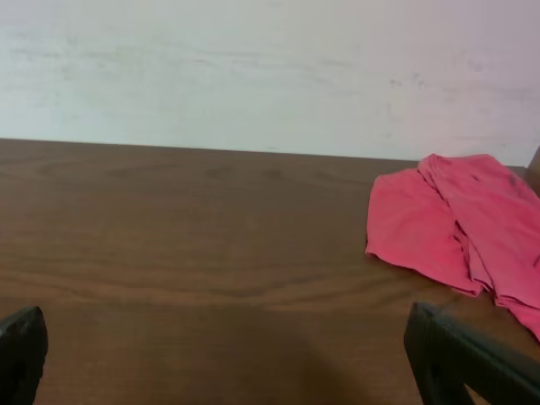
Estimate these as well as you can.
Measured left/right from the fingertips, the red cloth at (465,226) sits 11 inches to the right.
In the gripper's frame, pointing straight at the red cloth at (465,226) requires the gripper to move down.
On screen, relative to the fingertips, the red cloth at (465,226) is higher.
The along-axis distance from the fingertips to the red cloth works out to 12 inches.
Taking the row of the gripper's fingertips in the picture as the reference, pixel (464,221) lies above it.
